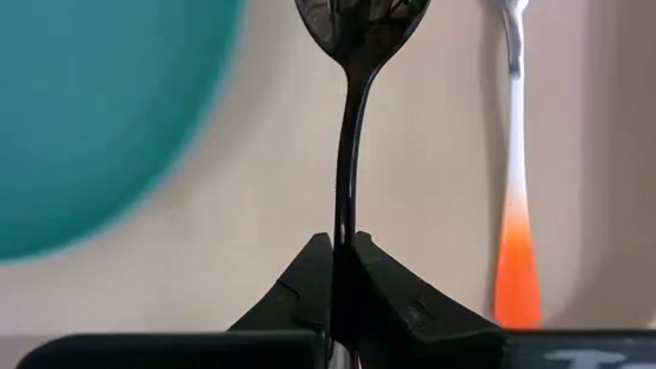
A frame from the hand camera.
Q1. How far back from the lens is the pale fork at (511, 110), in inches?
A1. approx. 6.7 in

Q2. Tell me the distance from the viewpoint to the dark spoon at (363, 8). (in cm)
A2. approx. 9.2 cm

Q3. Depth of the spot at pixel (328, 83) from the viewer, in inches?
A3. approx. 6.9 in

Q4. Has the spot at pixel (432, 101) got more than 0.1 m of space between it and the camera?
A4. yes

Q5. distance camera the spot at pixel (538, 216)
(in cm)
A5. approx. 17.7 cm

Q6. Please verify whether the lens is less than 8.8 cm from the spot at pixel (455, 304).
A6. yes

